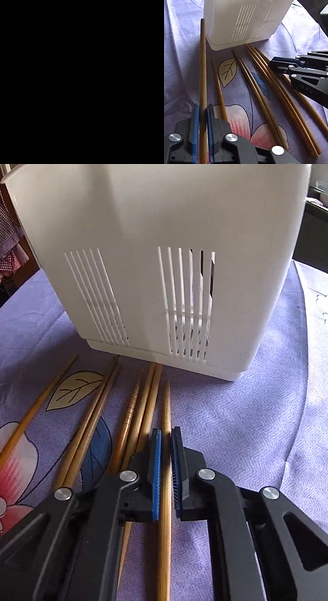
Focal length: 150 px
[request] The white slotted holder at (249, 4) is how far from the camera?
A: 53.6 cm B: 17.2 cm C: 94.7 cm D: 30.3 cm
[reply] B
[request] Given point (179, 62) and point (323, 77), return the one closer to the camera.
A: point (179, 62) B: point (323, 77)
[reply] B
[request] Checking: how far is point (235, 82) from my camera right now?
A: 22.9 cm B: 10.4 cm C: 15.4 cm D: 34.0 cm
[reply] A
[request] Looking at this photo, what's the depth of point (225, 2)?
A: 8.8 cm B: 26.6 cm C: 5.1 cm D: 15.3 cm
[reply] D
[request] Estimate how far from the lens point (216, 91) is.
A: 31.1 cm B: 21.2 cm C: 14.5 cm
[reply] B
[request] distance from camera to point (265, 101)?
A: 82.7 cm B: 53.7 cm C: 22.7 cm D: 34.9 cm
[reply] C
[request] What depth does the camera see point (198, 72) at?
A: 21.6 cm B: 5.7 cm C: 11.1 cm D: 42.0 cm
[reply] A
